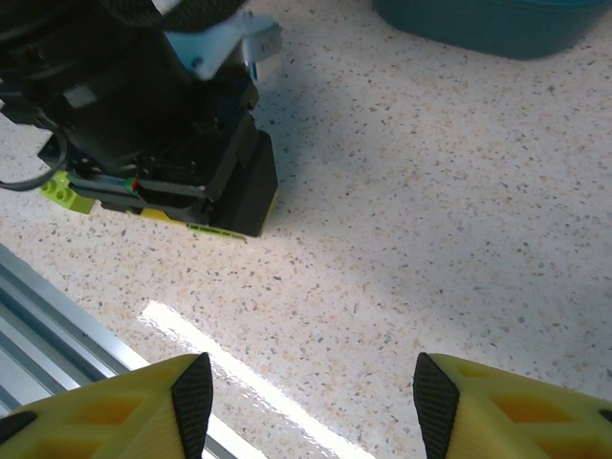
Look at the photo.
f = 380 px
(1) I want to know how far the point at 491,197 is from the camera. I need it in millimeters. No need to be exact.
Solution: 229 mm
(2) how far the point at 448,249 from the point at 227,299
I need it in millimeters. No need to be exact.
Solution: 147 mm
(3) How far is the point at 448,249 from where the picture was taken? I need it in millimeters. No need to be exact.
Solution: 229 mm
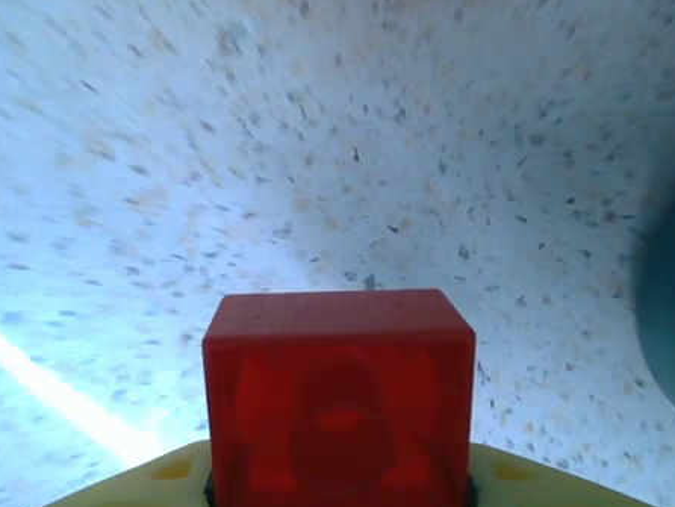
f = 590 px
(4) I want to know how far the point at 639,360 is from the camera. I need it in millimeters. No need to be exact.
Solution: 165 mm
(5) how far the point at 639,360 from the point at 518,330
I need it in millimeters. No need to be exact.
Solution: 36 mm
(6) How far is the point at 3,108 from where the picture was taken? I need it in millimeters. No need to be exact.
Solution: 149 mm
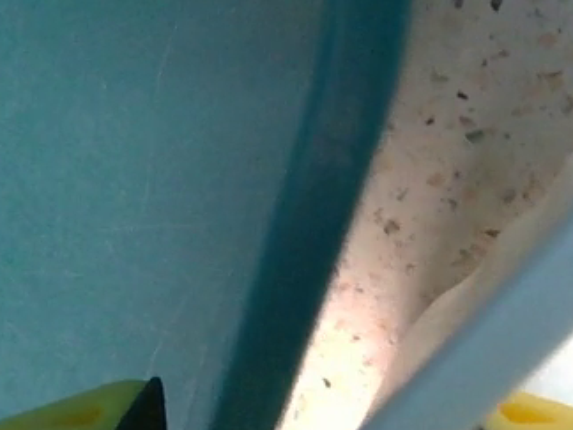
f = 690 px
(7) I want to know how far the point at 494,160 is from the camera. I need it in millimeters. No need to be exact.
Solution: 110 mm
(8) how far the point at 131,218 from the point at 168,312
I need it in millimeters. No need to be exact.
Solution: 19 mm
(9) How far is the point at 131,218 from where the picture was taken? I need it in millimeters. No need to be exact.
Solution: 131 mm
